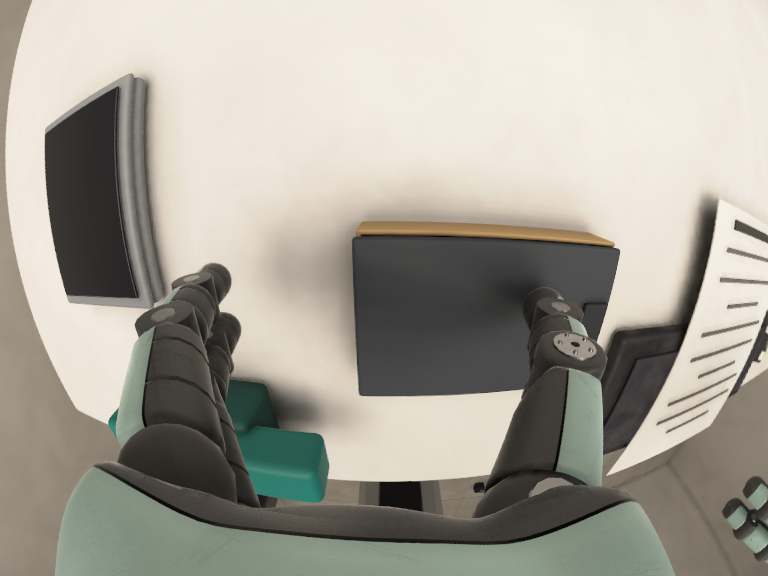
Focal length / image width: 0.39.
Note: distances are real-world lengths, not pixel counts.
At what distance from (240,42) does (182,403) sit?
233 millimetres

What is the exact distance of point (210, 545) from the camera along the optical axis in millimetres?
20

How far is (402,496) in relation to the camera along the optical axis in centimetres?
82.3

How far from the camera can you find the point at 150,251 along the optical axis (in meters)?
0.194

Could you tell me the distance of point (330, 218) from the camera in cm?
19.7

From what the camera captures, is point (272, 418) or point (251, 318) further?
point (272, 418)

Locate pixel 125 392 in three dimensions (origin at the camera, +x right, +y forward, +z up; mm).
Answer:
(-60, 47, -24)

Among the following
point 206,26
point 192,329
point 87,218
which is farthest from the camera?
point 87,218

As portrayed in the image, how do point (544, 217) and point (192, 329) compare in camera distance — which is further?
point (544, 217)

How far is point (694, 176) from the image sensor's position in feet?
0.550

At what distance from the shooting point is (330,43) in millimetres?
151

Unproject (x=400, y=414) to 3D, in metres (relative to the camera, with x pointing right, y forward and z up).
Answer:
(0.016, 0.262, -0.119)

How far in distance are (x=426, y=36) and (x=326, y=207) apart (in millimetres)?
141

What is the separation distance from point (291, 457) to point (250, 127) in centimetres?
23.5

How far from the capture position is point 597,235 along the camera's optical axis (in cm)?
19.7

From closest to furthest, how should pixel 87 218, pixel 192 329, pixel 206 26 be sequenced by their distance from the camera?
pixel 192 329, pixel 206 26, pixel 87 218

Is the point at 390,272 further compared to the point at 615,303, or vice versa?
the point at 615,303

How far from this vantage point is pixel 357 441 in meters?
0.278

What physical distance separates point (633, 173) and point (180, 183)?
37.1cm

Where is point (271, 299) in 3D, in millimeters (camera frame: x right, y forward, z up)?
(-87, 220, -9)

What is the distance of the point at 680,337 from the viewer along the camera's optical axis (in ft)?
0.700

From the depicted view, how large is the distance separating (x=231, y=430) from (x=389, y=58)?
220 mm

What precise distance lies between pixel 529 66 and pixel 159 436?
0.854 ft
